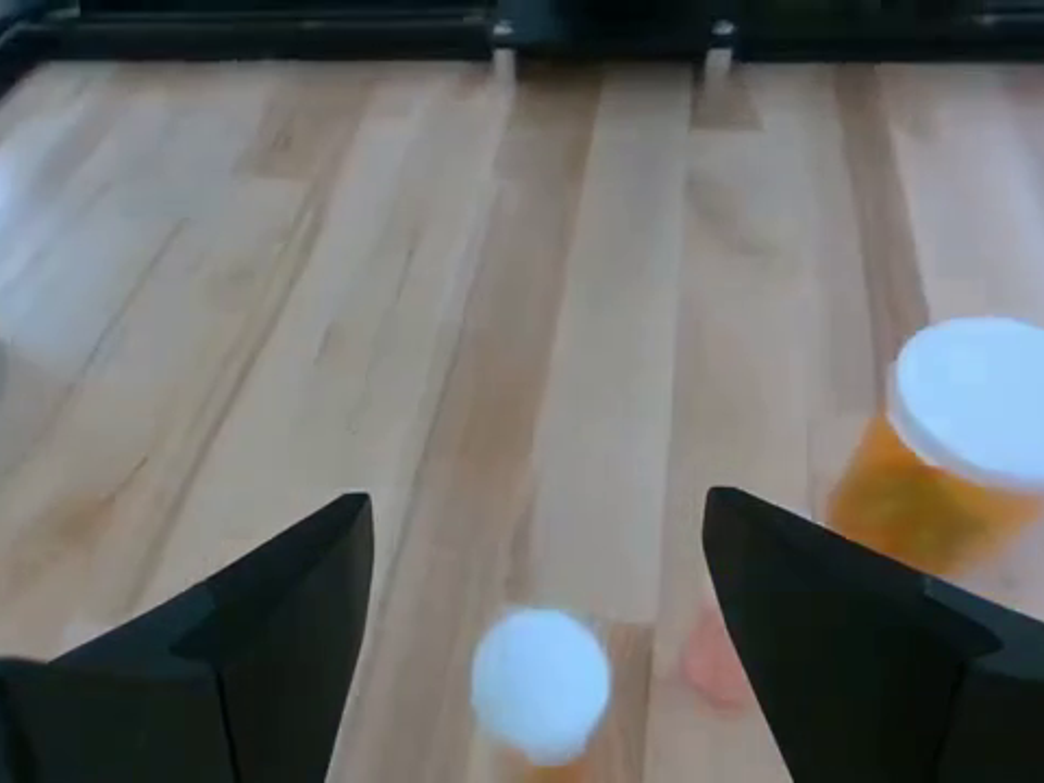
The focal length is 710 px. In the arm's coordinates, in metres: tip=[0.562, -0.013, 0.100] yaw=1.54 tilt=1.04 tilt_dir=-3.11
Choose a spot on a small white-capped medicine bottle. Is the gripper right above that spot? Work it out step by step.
Small white-capped medicine bottle: pixel (542, 684)
Spot straight below the gripper: (541, 630)
Gap right in the image: about -0.001 m
Gap up in the image: about -0.011 m
Image right, in the arm's axes = (cos(yaw), sin(yaw)) = (cos(1.54), sin(1.54)) = (0.031, 1.000)
Image up, in the arm's axes = (-sin(yaw), cos(yaw)) = (-1.000, 0.031)
Move = gap right * image right + gap up * image up = -0.001 * (0.031, 1.000) + (-0.011) * (-1.000, 0.031) = (0.011, -0.001) m
Target = tip + move = (0.562, -0.013) + (0.011, -0.001) = (0.573, -0.014) m
Distance to move = sqrt(0.011^2 + (-0.001)^2) = 0.011 m
Lined up (within 0.02 m)? 0.011 < 0.02, so yes
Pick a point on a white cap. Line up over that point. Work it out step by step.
White cap: pixel (992, 431)
Spot straight below the gripper: (541, 630)
Gap right in the image: about 0.104 m
Gap up in the image: about 0.038 m
Image right, in the arm's axes = (cos(yaw), sin(yaw)) = (cos(1.54), sin(1.54)) = (0.031, 1.000)
Image up, in the arm's axes = (-sin(yaw), cos(yaw)) = (-1.000, 0.031)
Move = gap right * image right + gap up * image up = 0.104 * (0.031, 1.000) + 0.038 * (-1.000, 0.031) = (-0.035, 0.105) m
Target = tip + move = (0.562, -0.013) + (-0.035, 0.105) = (0.527, 0.092) m
Distance to move = sqrt((-0.035)^2 + 0.105^2) = 0.111 m
Lined up already (within 0.02 m)? 0.111 >= 0.02, so no
